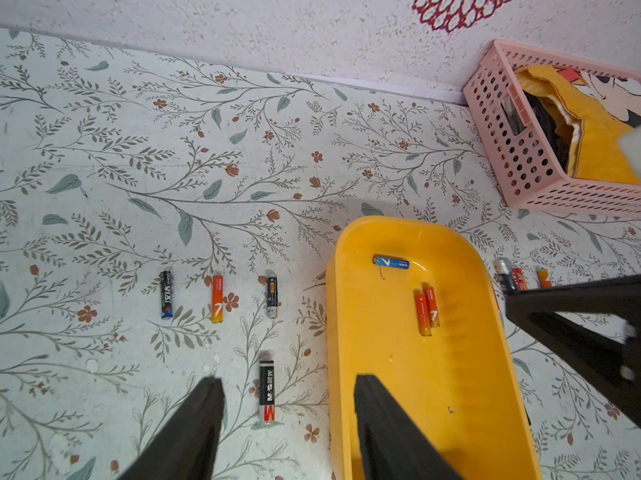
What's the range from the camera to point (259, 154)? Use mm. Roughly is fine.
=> 339
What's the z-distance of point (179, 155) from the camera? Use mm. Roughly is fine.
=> 306
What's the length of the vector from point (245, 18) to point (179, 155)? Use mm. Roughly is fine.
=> 207
